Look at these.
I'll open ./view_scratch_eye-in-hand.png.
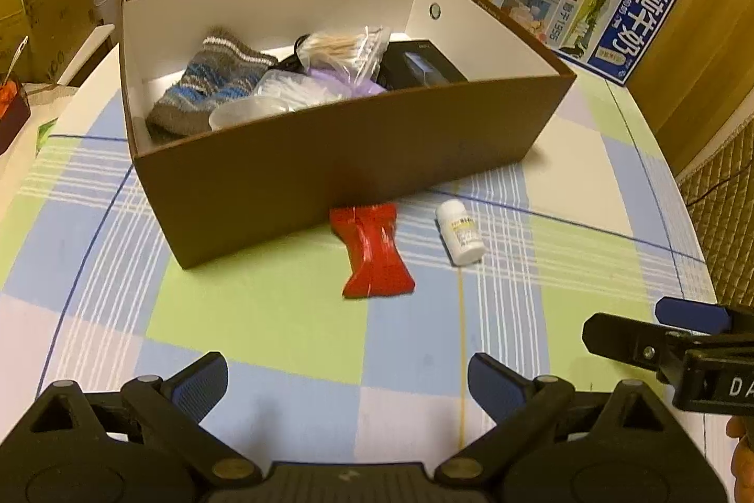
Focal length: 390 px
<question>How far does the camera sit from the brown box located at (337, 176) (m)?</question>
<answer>It's roughly 0.251 m from the lens.</answer>
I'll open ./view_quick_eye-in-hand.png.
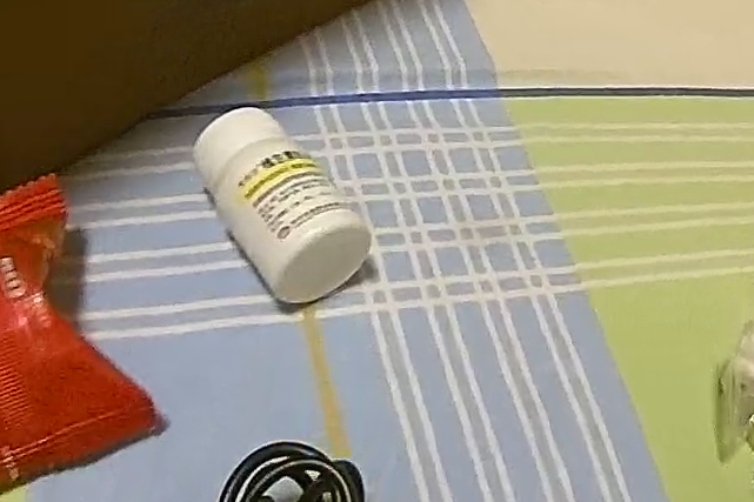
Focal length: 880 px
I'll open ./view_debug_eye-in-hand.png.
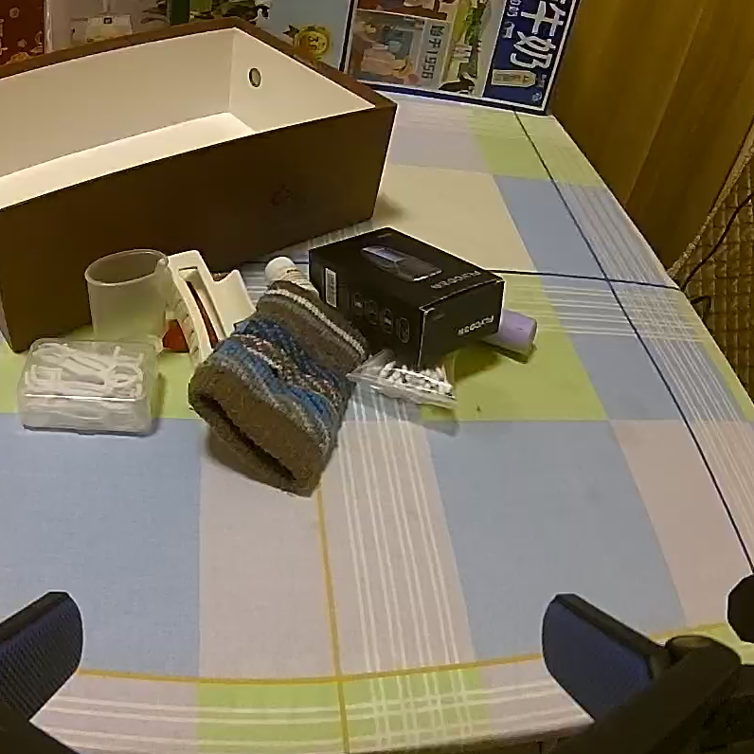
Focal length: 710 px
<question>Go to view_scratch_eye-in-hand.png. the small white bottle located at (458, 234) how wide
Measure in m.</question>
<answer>Approximately 0.029 m.</answer>
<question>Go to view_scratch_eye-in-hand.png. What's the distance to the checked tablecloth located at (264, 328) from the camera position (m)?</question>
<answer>About 0.252 m from the camera.</answer>
